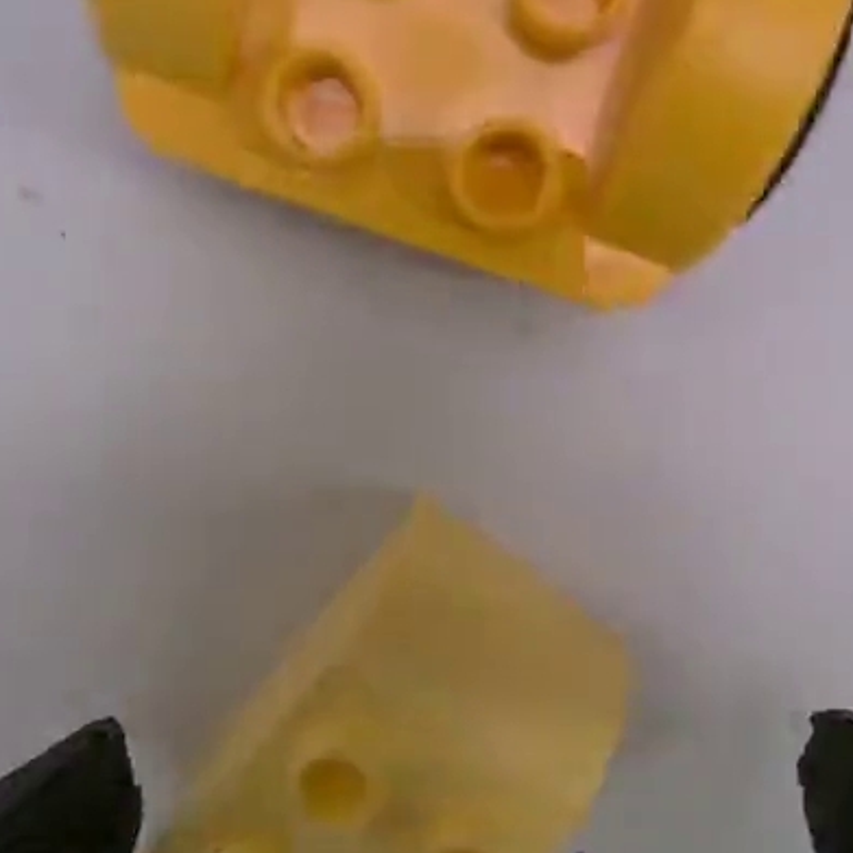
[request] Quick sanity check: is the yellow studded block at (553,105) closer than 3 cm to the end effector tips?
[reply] Nope.
